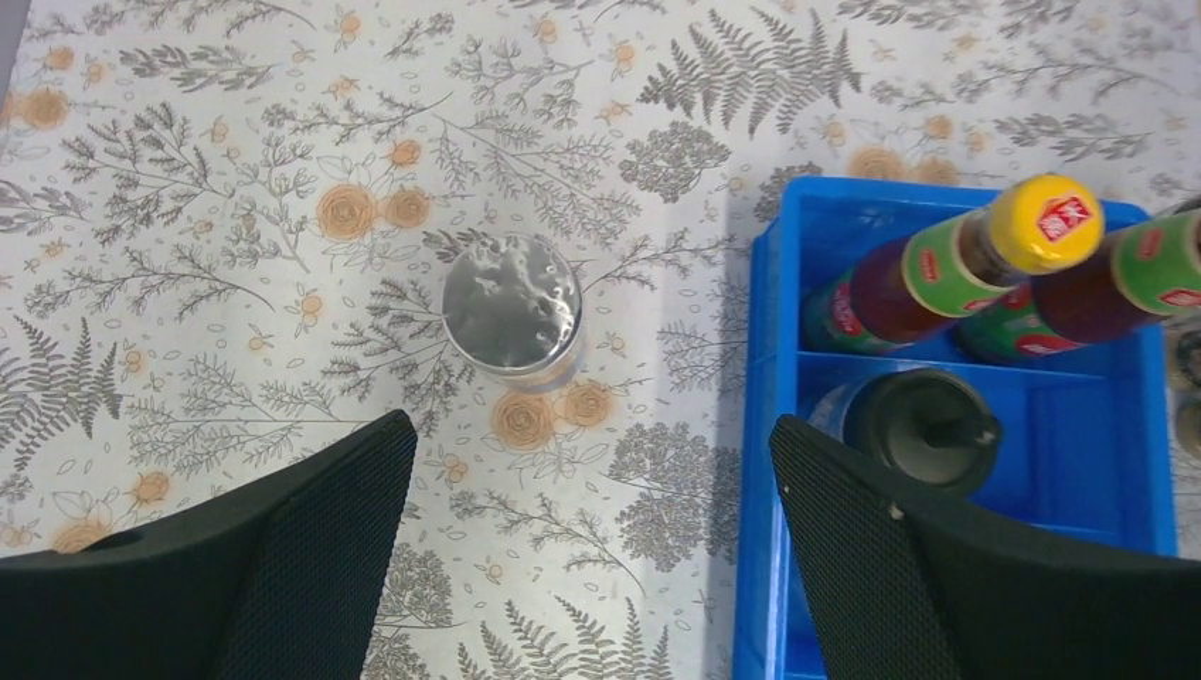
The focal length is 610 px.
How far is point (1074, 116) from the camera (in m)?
0.421
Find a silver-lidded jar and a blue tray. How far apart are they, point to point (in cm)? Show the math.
Silver-lidded jar: at (510, 289), depth: about 24.3 cm
Blue tray: at (1082, 475), depth: about 33.8 cm
Difference in the image plane: about 32.1 cm
Depth difference = 33.8 - 24.3 = 9.5 cm
Distance = sqrt(difference in the image plane^2 + depth difference^2) = sqrt(32.1^2 + 9.5^2) = 33.5 cm
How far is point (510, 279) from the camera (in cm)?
24.4
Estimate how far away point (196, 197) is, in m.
0.404
